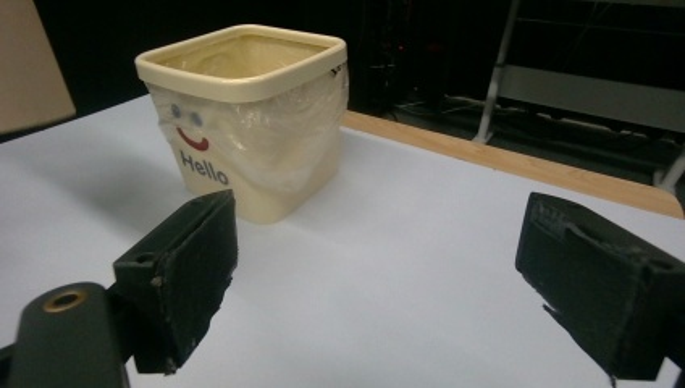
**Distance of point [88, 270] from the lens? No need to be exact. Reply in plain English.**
The depth of point [88, 270] is 306 mm.

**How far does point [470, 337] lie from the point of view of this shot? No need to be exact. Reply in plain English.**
The scene depth at point [470, 337] is 255 mm.

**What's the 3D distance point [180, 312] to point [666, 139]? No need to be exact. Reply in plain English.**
The distance from point [180, 312] to point [666, 139] is 2173 mm.

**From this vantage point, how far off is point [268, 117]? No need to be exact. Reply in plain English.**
Point [268, 117] is at a depth of 287 mm.

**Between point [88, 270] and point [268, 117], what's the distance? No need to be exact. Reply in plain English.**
The estimated distance from point [268, 117] to point [88, 270] is 209 mm.

